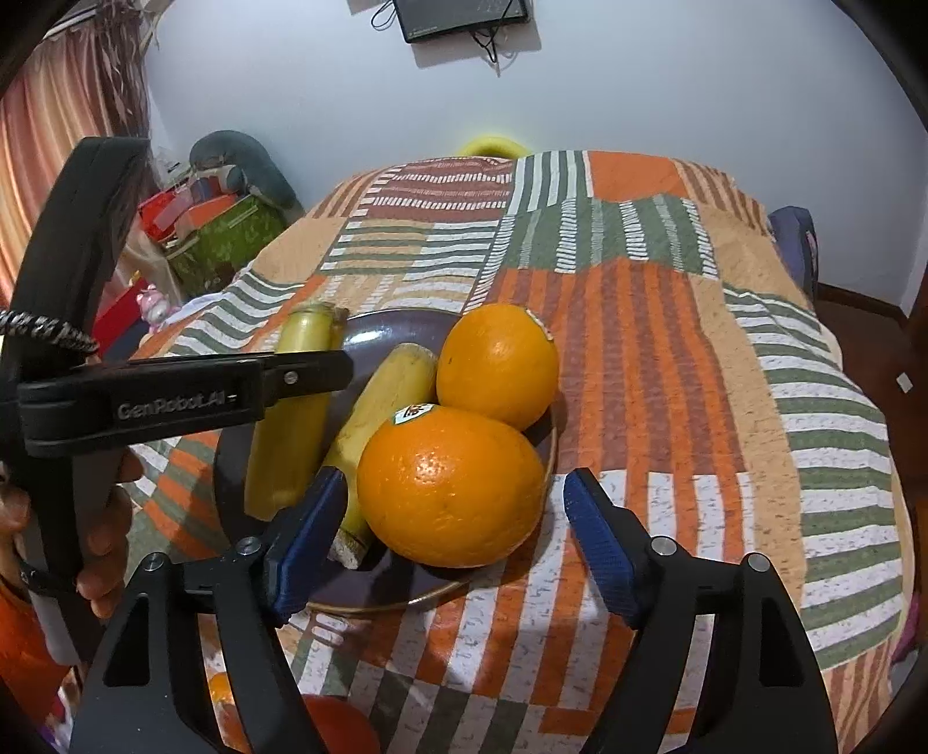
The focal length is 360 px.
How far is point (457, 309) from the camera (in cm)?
27.9
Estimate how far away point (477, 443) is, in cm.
11.1
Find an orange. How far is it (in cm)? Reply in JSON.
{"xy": [497, 362], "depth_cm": 14.5}
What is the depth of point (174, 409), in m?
0.071
